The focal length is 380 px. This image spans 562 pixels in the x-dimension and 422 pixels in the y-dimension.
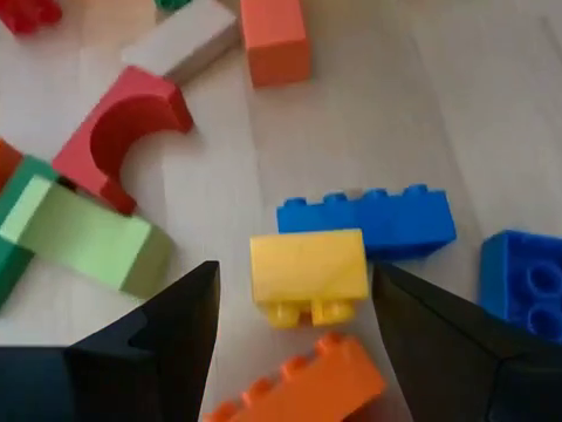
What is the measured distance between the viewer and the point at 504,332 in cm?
6.8

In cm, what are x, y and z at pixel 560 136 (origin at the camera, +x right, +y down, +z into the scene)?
(13.3, -3.6, 19.1)

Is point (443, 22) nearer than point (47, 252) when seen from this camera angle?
No

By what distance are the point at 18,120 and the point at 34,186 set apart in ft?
0.241

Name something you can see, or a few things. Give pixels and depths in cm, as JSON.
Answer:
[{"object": "blue bar brick", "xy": [372, 219], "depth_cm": 14.5}, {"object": "orange brick", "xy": [302, 381], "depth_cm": 12.5}, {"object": "small yellow brick", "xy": [308, 272], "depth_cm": 10.6}]

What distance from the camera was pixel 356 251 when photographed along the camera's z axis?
0.108m

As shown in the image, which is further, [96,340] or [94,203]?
[94,203]

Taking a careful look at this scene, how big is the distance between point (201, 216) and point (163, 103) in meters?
0.055

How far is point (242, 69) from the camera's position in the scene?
207mm

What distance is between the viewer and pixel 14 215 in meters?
0.149

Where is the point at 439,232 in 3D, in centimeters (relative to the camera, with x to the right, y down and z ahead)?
(5.8, 0.8, 14.3)

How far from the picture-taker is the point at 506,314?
0.142 meters

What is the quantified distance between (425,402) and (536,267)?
0.319 ft

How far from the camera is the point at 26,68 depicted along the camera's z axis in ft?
0.694

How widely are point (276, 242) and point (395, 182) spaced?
0.314 ft

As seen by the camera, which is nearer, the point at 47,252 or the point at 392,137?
the point at 47,252

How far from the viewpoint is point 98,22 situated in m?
0.222

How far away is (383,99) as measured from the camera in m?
0.200
